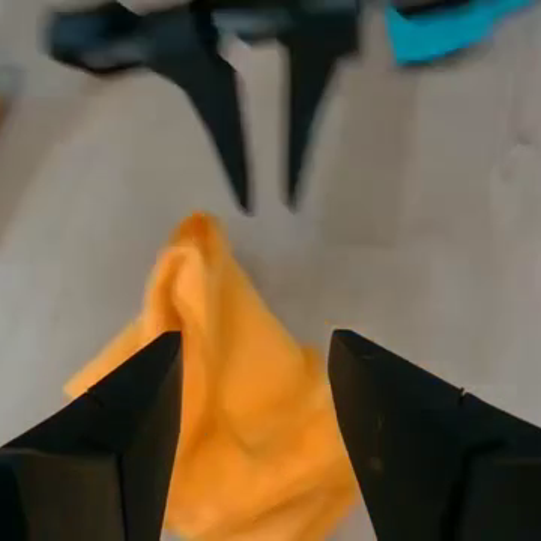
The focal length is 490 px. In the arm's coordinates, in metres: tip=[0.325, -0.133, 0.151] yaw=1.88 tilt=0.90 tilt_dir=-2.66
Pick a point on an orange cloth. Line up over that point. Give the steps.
Orange cloth: pixel (262, 480)
Going straight down, the gripper lands at: (295, 467)
Offset right in the picture ≈ -0.015 m
Offset up in the picture ≈ -0.006 m
Picture right, in the arm's axes = (cos(yaw), sin(yaw)) = (cos(1.88), sin(1.88)) = (-0.304, 0.953)
Picture up, in the arm's axes = (-sin(yaw), cos(yaw)) = (-0.953, -0.304)
Move = offset right × picture right + offset up × picture up = -0.015 × (-0.304, 0.953) + (-0.006) × (-0.953, -0.304) = (0.010, -0.012) m
Goal = tip + move = (0.325, -0.133) + (0.010, -0.012) = (0.335, -0.145) m
Length of the move = √(0.010² + (-0.012)²) = 0.016 m
Lined up before moving (within 0.02 m)? 0.016 < 0.02, so yes
